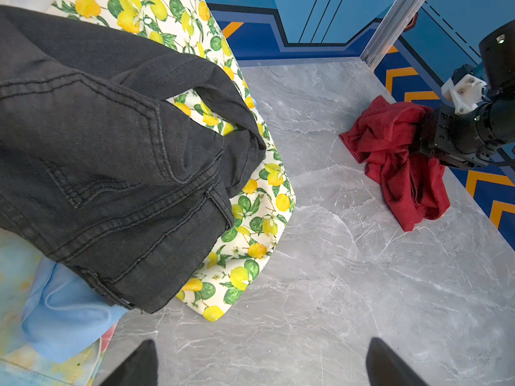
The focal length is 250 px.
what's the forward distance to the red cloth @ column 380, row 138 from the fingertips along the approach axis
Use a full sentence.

For the fingertips to be even with the red cloth @ column 380, row 138, the arm must advance 38.4 centimetres.

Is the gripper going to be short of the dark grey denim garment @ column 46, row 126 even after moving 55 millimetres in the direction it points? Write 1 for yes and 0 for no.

1

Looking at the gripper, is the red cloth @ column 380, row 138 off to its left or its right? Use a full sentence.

Relative to the gripper, the red cloth @ column 380, row 138 is on the right.

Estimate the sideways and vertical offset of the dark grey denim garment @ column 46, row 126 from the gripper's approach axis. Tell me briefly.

The gripper should go 14.1 centimetres left and 5.8 centimetres up.

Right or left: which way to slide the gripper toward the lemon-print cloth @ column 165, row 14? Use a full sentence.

Compared with the jaws, the lemon-print cloth @ column 165, row 14 is off to the left.

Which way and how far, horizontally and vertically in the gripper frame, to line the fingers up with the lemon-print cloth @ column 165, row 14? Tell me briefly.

Shift 11.7 centimetres left and 14.6 centimetres up.

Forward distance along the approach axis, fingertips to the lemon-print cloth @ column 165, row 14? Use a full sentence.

Along the tool axis, the lemon-print cloth @ column 165, row 14 sits beyond the tool tip by 31.4 centimetres.

